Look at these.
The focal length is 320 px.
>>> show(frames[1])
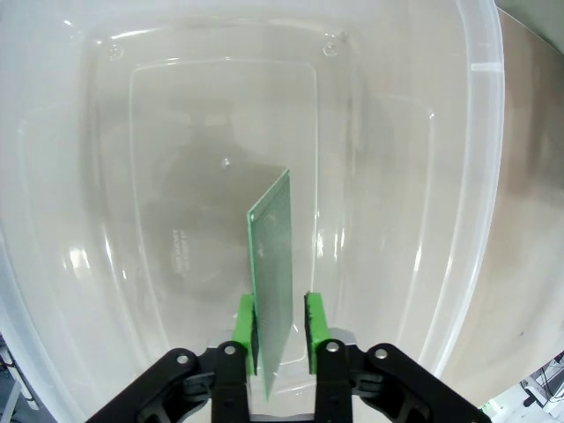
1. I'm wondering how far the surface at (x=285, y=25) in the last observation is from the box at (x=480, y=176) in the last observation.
about 135 mm
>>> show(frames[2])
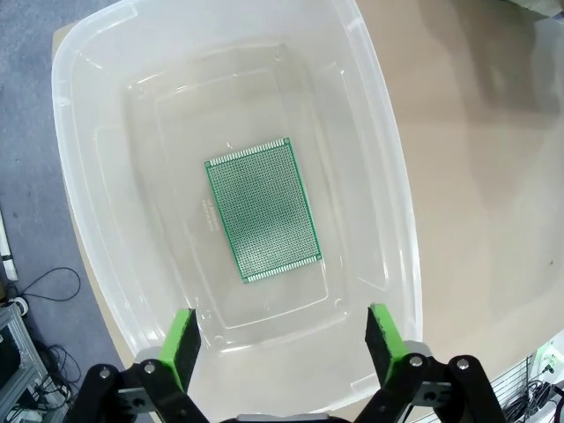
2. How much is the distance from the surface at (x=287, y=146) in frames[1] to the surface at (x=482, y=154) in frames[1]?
about 115 mm
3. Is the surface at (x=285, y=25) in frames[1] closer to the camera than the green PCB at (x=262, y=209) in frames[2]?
yes
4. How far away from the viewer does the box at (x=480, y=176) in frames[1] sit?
about 122 mm
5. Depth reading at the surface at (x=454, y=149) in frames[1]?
about 133 mm
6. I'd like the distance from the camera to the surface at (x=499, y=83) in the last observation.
about 310 mm
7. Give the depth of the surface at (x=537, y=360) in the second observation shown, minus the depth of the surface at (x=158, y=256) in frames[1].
418 mm
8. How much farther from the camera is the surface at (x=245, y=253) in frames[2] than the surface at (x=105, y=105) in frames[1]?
139 mm
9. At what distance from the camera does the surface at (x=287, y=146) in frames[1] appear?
about 195 mm
